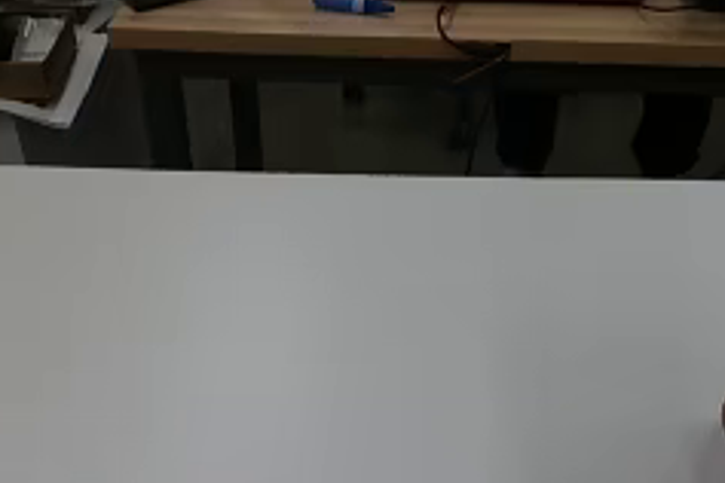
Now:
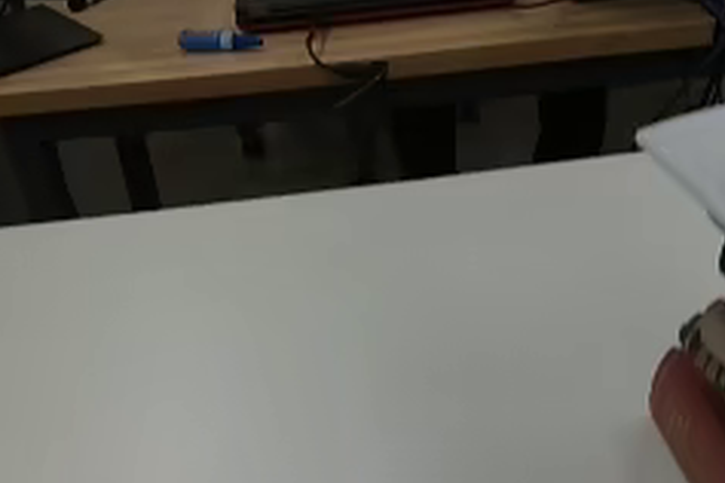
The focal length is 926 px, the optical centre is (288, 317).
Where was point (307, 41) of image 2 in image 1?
[437, 14]
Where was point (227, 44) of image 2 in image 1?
[359, 7]
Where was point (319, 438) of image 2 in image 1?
[429, 399]
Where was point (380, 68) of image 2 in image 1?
[503, 50]
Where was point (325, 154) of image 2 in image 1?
[422, 113]
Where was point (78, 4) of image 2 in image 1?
out of view
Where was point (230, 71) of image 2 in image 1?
[359, 34]
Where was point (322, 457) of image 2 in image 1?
[431, 415]
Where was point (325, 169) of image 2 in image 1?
[420, 128]
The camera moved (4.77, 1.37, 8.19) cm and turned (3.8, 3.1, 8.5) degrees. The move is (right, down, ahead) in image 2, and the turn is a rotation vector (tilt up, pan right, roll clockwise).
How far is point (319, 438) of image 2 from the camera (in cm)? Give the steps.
Same point in image 1: (429, 399)
Lens distortion: small
Without the rotation = (429, 399) rotated by (-3.8, -3.1, -8.5) degrees = (394, 442)
Disparity in x = 394 - 319 = 75 px
Pixels from centre = 394 - 288 = 106 px
Depth = (focal length * move right - pixels from centre * move ahead) / disparity = (926 * 4.77 - 106 * 8.19) / 75 = (4417.02 - 868.14) / 75 = 3548.88 / 75 = 47.3 cm
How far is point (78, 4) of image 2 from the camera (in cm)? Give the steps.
Same point in image 1: out of view, so can't triangulate
Depth by eye: about 137.0 cm
